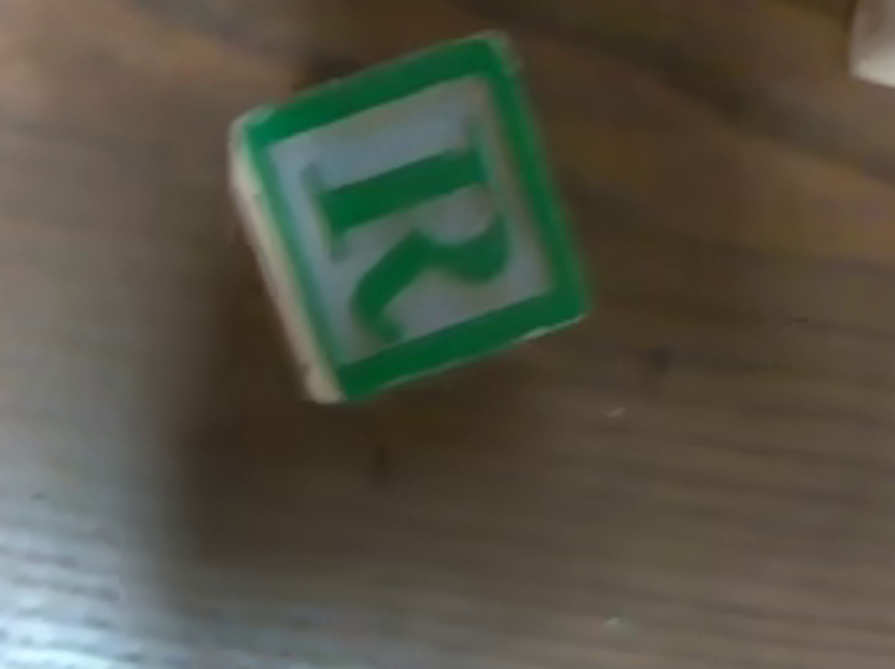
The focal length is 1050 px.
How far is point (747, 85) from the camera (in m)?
0.134
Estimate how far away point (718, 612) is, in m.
0.140
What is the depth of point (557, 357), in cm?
13.6
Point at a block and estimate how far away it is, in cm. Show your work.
Pixel: (395, 189)
Edges: (358, 77), (456, 364)
Size in the image = sqrt((456 - 358)^2 + (364 - 77)^2) = 303 px
True size ≈ 3.0 cm
Distance = focal length * true size / size in the image = 1050 * 3.0 / 303 = 10.4 cm
